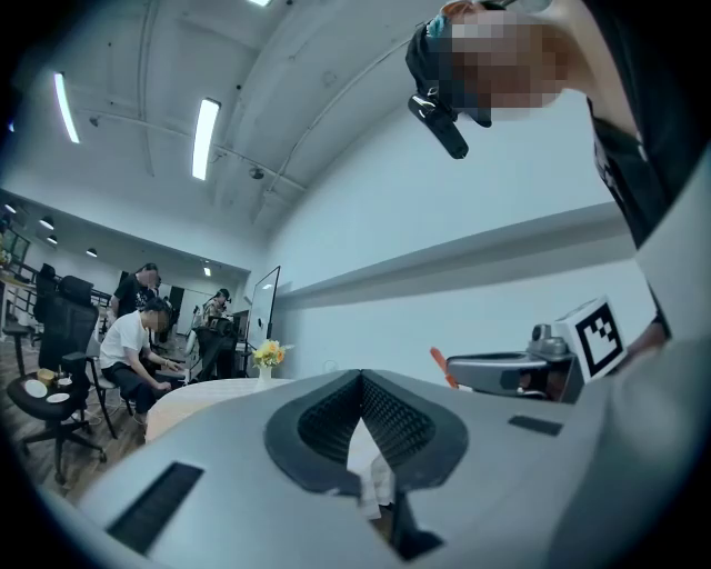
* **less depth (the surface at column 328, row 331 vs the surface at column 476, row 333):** The surface at column 476, row 333.
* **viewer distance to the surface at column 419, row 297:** 0.84 metres.
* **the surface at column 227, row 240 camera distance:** 2.73 metres.
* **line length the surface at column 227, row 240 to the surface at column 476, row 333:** 3.85 metres.
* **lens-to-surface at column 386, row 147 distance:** 1.09 metres.
